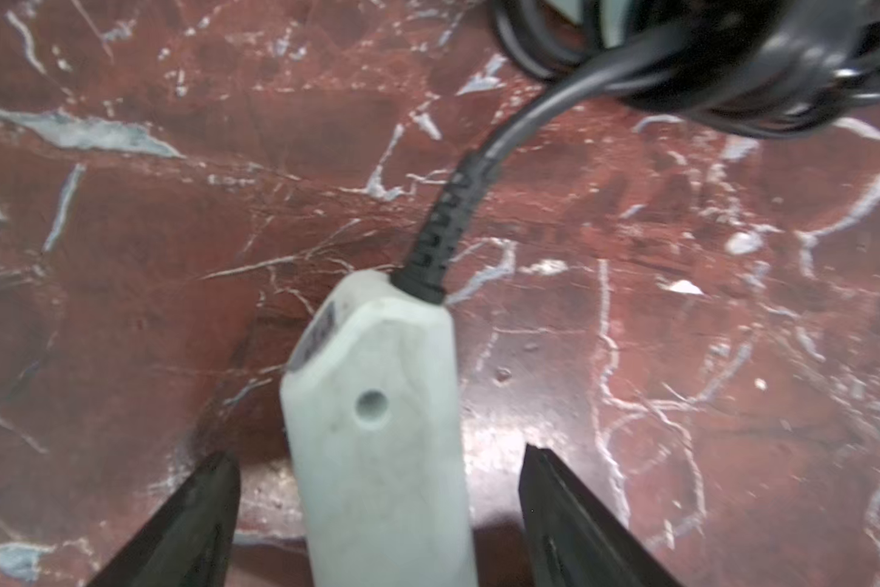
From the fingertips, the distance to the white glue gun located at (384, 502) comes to 21 millimetres.
